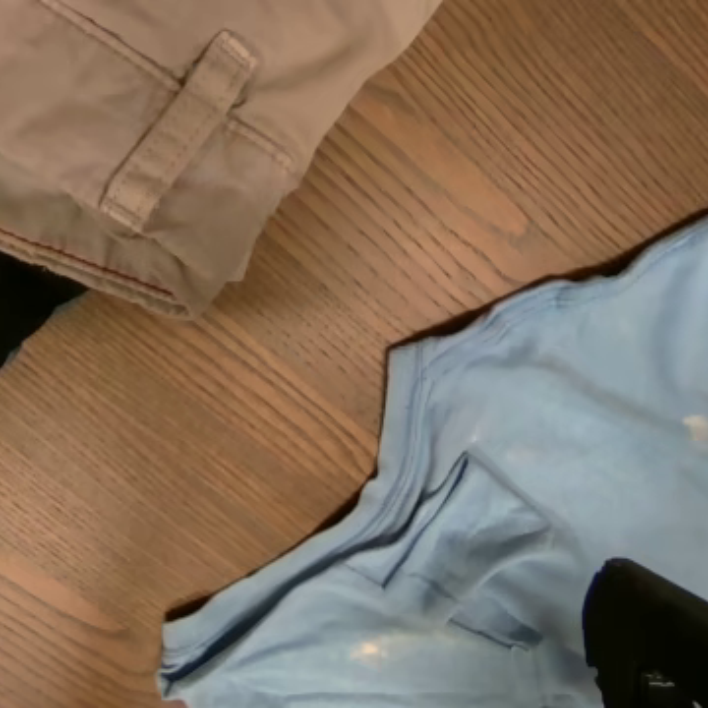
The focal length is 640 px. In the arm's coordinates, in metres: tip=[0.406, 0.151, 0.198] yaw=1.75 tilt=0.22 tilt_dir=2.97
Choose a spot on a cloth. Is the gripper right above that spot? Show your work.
Cloth: pixel (661, 421)
Spot straight below the gripper: (255, 318)
Error right in the picture: about 0.202 m
Error up in the picture: about -0.051 m
Picture right, in the arm's axes = (cos(yaw), sin(yaw)) = (cos(1.75), sin(1.75)) = (-0.178, 0.984)
Picture up, in the arm's axes = (-sin(yaw), cos(yaw)) = (-0.984, -0.178)
Move = error right * picture right + error up * picture up = 0.202 * (-0.178, 0.984) + (-0.051) * (-0.984, -0.178) = (0.014, 0.208) m
Target = tip + move = (0.406, 0.151) + (0.014, 0.208) = (0.420, 0.359) m
Length of the move = sqrt(0.014^2 + 0.208^2) = 0.208 m
Lined up (within 0.02 m)? 0.208 >= 0.02, so no
